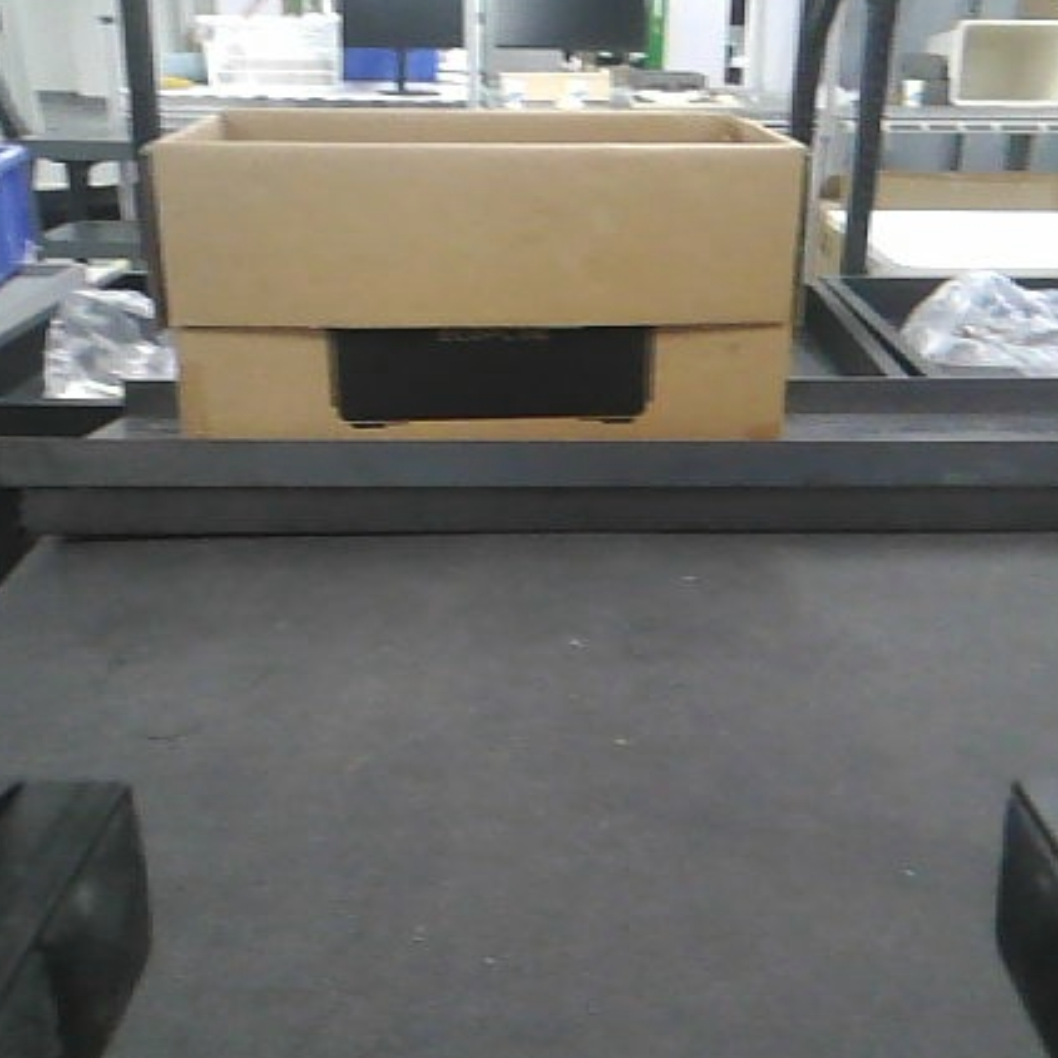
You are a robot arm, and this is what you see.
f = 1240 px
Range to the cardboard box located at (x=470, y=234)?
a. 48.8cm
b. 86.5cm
b
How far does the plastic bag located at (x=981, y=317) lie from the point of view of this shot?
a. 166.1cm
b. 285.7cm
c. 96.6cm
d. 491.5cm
a
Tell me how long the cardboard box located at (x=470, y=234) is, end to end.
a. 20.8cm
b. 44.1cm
b
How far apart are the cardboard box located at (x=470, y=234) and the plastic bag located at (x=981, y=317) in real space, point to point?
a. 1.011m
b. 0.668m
a
